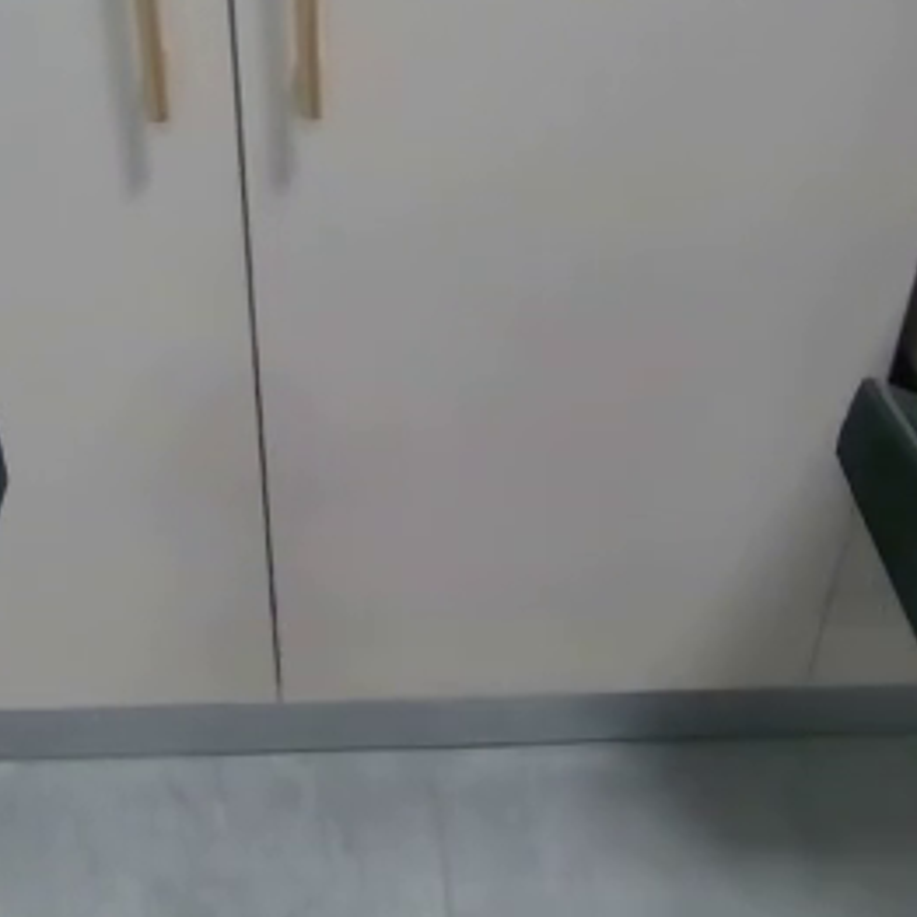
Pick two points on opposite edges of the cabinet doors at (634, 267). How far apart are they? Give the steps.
Physical size: about 38.2 cm
Edge pixels: (253, 267), (911, 267)
Apparent size = 911 - 253 = 658 px
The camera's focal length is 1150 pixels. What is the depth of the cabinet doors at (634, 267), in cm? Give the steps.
Depth = focal length * physical size / apparent size = 1150 * 38.2 / 658 = 66.8 cm
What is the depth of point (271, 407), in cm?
70.4
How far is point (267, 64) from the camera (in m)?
0.58
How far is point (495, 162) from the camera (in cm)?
61.5
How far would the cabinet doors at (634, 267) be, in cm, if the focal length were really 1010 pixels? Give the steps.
Depth = focal length * physical size / apparent size = 1010 * 38.2 / 658 = 58.6 cm
